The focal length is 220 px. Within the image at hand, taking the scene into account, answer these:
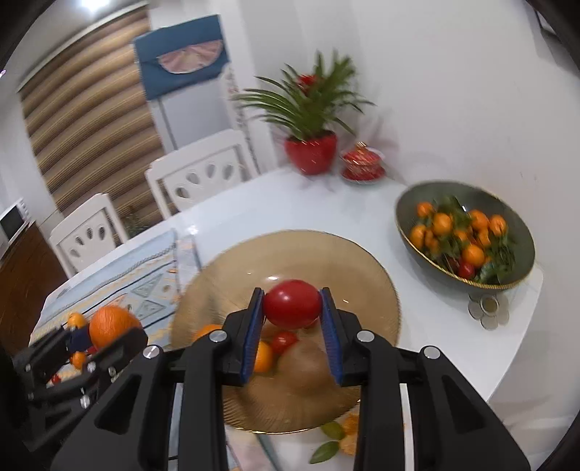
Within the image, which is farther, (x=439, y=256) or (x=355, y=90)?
(x=355, y=90)

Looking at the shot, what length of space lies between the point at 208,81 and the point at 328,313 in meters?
1.230

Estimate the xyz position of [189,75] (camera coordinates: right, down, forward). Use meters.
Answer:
(-0.502, -0.816, 0.810)

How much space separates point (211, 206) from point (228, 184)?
0.166m

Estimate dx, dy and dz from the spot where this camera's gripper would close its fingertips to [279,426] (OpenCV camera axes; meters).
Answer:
(-0.011, 0.133, 0.021)

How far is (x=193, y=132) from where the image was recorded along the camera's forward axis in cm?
100.3

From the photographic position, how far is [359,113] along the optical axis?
0.537 meters

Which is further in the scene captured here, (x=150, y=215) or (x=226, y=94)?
(x=150, y=215)

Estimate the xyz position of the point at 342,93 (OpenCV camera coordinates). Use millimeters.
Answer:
(139, -392, 497)

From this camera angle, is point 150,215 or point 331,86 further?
point 150,215

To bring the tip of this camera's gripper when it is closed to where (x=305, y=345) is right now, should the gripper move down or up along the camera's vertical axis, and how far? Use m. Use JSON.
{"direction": "down", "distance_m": 0.075}

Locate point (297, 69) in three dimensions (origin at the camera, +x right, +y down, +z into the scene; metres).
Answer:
(0.023, -0.553, 0.573)

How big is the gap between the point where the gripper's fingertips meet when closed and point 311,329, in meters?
0.171

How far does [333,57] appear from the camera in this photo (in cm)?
47.5

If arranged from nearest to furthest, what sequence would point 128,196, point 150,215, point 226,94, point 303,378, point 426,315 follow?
point 303,378
point 426,315
point 226,94
point 128,196
point 150,215

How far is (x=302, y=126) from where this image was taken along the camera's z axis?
0.543m

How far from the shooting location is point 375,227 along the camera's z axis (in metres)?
0.420

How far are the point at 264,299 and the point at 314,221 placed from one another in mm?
370

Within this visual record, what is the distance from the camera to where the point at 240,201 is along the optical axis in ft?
1.984

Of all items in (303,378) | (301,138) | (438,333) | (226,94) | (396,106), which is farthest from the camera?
(226,94)

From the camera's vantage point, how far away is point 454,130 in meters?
0.322

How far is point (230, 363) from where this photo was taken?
0.068 metres

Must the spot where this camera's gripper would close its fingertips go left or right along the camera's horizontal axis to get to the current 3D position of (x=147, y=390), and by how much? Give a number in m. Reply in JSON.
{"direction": "left", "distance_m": 0.045}

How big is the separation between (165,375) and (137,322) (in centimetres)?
8.8

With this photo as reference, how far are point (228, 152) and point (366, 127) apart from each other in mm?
462

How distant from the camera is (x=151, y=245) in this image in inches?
20.32

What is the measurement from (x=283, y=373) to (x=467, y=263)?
0.304 m
